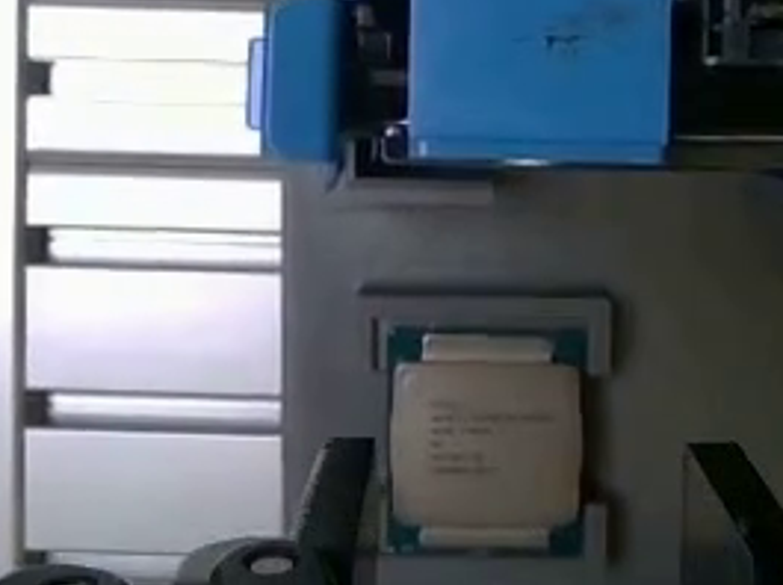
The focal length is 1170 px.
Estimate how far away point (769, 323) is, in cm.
26.6
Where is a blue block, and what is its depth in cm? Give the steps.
Pixel: (536, 54)
Edges: (410, 56), (670, 61)
Size in the image = √((670 − 410)² + (61 − 56)²) = 260 px
Physical size ≈ 2.5 cm
Depth = focal length × physical size ÷ size in the image = 1170 × 2.5 ÷ 260 = 11.2 cm
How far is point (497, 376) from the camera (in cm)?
25.5
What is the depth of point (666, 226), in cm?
26.5
